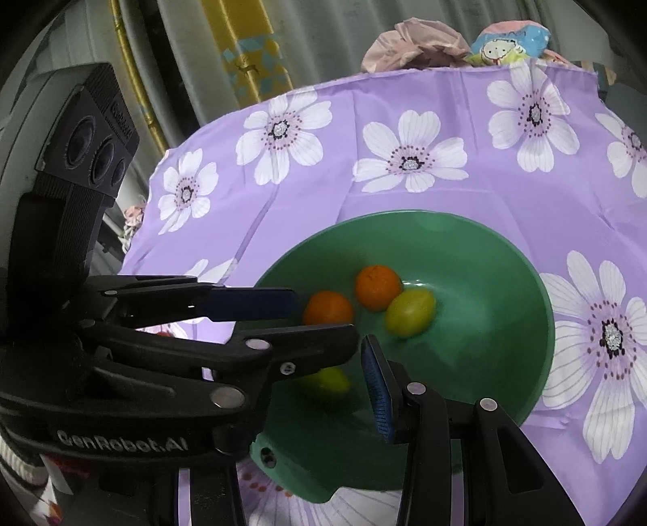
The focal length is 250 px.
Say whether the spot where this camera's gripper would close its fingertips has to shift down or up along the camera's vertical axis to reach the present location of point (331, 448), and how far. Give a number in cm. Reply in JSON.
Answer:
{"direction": "down", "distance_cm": 6.4}

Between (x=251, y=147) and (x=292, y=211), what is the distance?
0.24m

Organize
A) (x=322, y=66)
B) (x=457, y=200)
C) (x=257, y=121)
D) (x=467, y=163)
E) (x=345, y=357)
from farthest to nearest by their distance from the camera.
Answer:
(x=322, y=66) → (x=257, y=121) → (x=467, y=163) → (x=457, y=200) → (x=345, y=357)

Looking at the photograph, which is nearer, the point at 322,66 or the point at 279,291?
the point at 279,291

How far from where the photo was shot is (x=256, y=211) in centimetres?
46.8

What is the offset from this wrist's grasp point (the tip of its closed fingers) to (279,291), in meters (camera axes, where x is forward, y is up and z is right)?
(0.007, 0.029, -0.025)

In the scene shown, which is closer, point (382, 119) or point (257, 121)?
point (382, 119)

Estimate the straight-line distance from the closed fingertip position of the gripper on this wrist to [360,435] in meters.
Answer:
0.08

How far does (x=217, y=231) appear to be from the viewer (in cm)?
46.9

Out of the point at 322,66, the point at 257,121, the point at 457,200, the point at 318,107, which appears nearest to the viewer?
the point at 457,200

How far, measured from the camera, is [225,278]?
332mm

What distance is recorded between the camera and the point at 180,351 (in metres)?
0.06

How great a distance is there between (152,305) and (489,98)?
1.969 feet

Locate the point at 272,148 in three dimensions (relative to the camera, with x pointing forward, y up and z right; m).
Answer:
(0.505, 0.293, -0.112)

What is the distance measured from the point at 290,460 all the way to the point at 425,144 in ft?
1.79

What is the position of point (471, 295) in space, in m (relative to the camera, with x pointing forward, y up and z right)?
(0.184, -0.015, 0.126)

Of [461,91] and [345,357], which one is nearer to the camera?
[345,357]

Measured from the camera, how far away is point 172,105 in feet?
2.60

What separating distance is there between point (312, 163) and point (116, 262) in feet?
6.31

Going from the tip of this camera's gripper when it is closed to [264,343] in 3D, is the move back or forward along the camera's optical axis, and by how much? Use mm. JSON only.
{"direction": "back", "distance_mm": 55}

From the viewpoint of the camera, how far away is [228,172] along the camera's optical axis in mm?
549

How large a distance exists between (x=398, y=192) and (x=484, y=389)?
0.32 m

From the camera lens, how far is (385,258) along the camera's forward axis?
22.6 centimetres

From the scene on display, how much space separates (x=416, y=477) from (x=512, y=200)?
0.41 m

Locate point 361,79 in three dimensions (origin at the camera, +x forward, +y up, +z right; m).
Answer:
(0.399, 0.417, 0.082)

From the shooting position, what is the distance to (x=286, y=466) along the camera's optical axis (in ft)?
0.28

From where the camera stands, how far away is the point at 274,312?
13.9 cm
